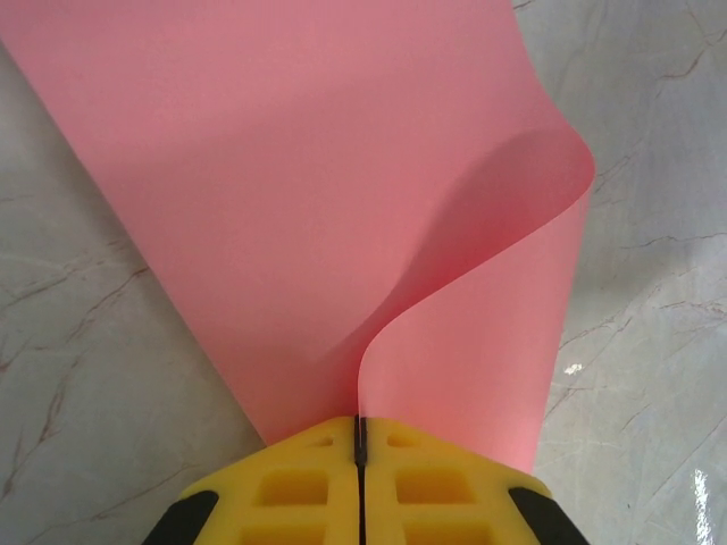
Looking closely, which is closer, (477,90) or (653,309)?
(477,90)

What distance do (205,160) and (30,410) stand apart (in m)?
0.046

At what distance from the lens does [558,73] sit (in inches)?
4.48

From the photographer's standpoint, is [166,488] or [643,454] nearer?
[166,488]

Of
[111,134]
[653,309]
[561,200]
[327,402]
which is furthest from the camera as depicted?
[653,309]

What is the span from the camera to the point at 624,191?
0.133 meters

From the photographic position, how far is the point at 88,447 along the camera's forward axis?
7.0cm

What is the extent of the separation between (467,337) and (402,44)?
0.218 feet

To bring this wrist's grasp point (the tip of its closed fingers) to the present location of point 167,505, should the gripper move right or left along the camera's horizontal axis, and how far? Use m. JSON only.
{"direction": "left", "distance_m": 0.034}

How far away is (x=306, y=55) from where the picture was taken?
8.1 cm

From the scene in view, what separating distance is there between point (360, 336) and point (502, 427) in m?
0.053

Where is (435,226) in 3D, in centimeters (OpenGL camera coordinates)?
(1.7, 1.1, -9.9)

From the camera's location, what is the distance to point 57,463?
68mm

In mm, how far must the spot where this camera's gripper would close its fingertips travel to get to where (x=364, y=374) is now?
14

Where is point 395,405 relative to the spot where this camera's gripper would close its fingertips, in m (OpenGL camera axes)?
(0.008, 0.006, -0.006)

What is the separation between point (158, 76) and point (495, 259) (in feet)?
0.267

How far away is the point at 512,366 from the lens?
0.383ft

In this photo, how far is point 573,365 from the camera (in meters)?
0.130

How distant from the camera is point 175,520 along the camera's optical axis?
57mm

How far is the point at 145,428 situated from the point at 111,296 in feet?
0.076

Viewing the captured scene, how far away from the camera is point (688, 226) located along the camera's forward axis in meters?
0.155

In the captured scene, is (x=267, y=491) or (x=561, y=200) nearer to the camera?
(x=267, y=491)

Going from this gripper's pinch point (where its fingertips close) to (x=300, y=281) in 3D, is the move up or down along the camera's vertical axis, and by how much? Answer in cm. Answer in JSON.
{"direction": "up", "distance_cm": 3.4}

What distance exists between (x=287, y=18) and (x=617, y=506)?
17.8 centimetres

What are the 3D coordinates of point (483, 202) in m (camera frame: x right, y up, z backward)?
(0.030, 0.017, -0.105)

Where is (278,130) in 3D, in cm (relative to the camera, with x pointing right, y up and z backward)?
(-1.4, 2.6, -8.0)

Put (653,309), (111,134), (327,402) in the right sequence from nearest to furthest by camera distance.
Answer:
(111,134) → (327,402) → (653,309)
